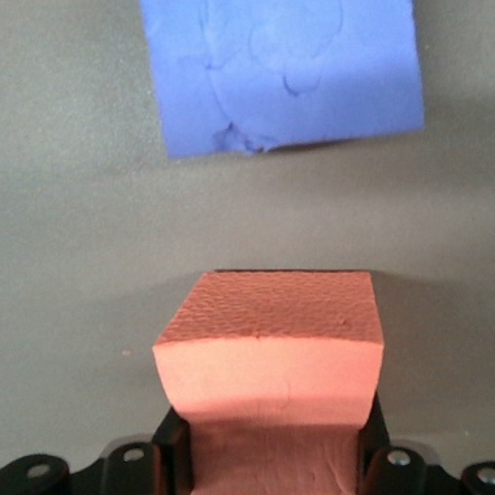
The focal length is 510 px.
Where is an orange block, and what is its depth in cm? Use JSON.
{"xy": [268, 355], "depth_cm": 12.7}
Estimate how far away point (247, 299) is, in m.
0.153
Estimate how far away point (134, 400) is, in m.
0.204
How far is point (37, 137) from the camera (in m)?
0.182
